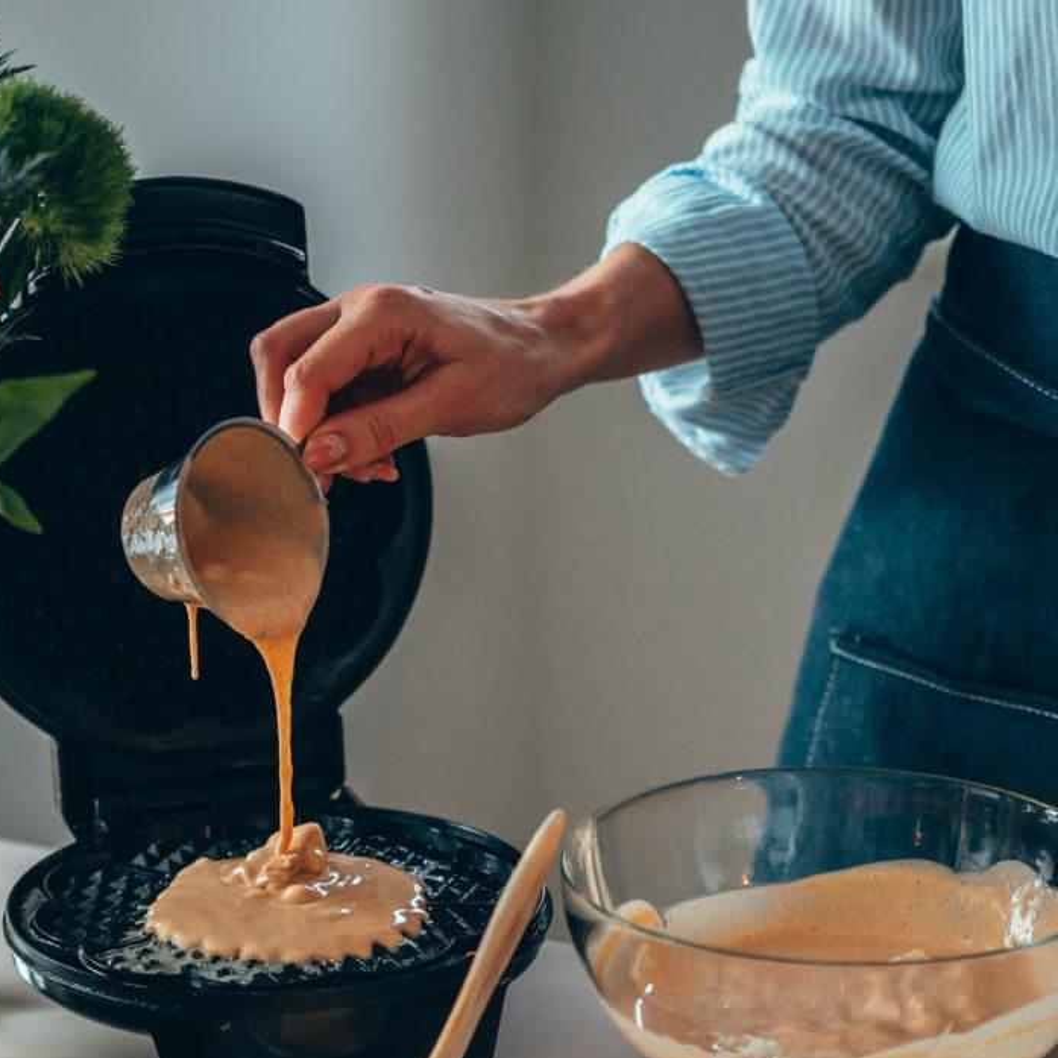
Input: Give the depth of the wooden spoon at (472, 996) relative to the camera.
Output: 36.2 inches.
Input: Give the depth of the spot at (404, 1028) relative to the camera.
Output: 38.9 inches.
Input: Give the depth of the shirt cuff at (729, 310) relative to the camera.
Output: 50.1 inches.
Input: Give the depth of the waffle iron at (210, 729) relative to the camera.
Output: 48.2 inches.
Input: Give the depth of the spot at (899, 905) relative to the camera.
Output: 41.5 inches.
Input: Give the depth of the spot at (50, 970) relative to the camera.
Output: 39.0 inches.
